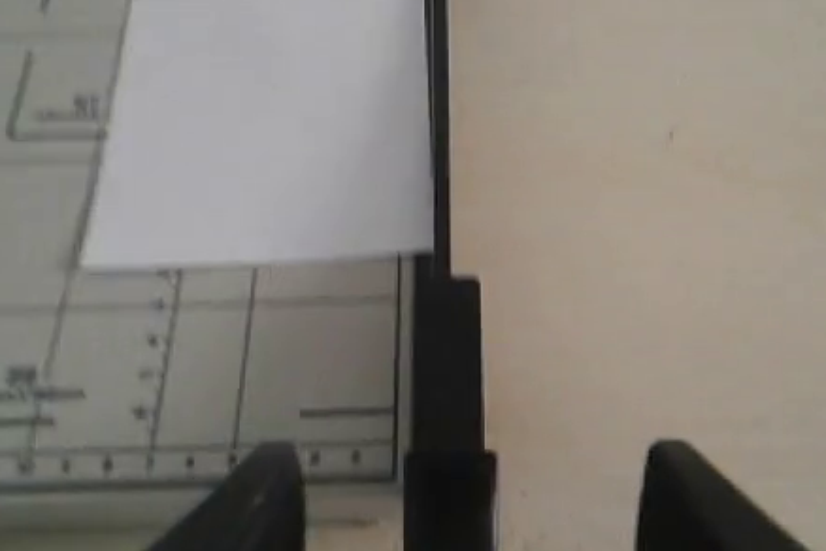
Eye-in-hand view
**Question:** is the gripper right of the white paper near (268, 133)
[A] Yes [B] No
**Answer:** A

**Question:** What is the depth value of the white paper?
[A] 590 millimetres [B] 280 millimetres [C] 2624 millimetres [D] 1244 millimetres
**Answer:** B

